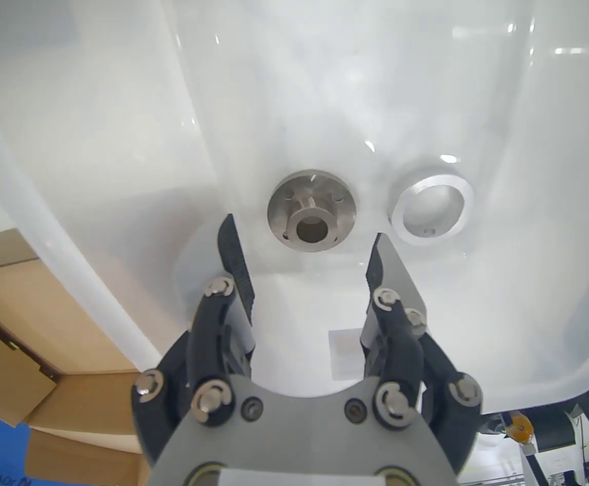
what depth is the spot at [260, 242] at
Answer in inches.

Looks like 6.9 in.

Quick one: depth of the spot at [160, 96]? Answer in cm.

Close to 12.2 cm.

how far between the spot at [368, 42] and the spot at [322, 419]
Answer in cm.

It comes to 14.8 cm.

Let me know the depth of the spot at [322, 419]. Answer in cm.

I'd say 5.8 cm.

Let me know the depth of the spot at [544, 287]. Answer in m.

Looks like 0.200 m.

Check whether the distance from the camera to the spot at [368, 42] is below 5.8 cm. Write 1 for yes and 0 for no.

0

